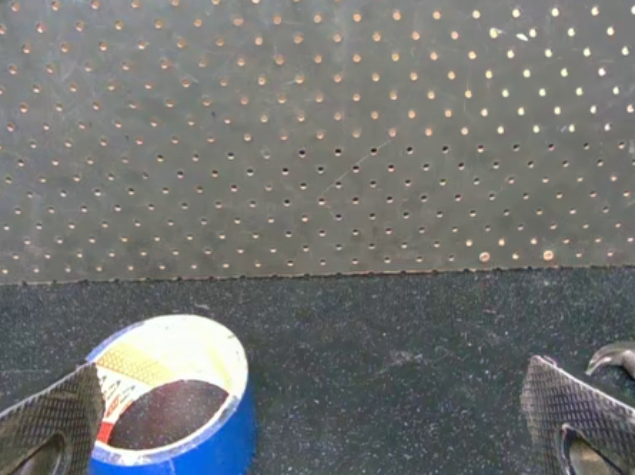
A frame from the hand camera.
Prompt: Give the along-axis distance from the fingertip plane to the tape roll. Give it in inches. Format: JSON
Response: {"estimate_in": 5.5}

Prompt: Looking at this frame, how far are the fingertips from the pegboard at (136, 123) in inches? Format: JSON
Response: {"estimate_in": 11.2}

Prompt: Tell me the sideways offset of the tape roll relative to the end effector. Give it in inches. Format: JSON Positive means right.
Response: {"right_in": -3.4}

